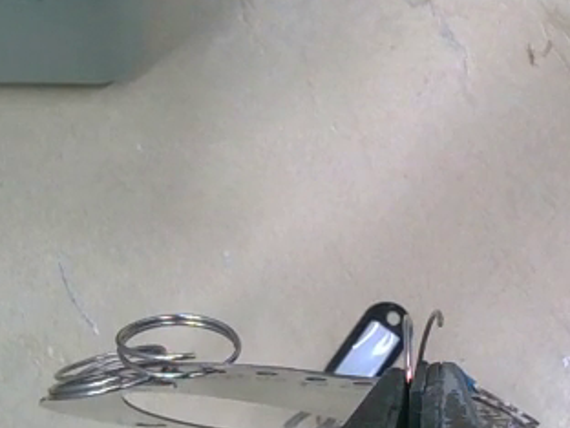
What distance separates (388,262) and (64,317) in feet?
0.42

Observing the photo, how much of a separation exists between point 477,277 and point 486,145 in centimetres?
6.4

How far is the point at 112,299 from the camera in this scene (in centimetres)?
32.7

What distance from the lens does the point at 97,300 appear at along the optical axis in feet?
1.07

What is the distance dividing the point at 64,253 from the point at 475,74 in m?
0.20

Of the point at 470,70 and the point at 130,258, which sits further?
the point at 470,70

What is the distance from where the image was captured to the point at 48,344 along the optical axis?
12.59 inches

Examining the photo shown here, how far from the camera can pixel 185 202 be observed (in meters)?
0.34

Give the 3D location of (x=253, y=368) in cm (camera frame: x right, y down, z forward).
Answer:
(-1.1, 6.1, 31.8)

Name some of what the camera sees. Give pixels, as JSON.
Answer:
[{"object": "keyring", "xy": [178, 342]}]

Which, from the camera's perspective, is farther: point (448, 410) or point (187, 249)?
point (187, 249)

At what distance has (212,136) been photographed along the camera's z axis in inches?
13.78

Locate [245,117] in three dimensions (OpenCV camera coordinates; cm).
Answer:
(-1.5, -4.1, 35.4)

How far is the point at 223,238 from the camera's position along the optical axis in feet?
1.10

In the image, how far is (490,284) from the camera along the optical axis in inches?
13.34

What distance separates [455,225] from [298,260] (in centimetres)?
7.2

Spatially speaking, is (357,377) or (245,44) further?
(245,44)

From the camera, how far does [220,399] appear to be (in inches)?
12.48
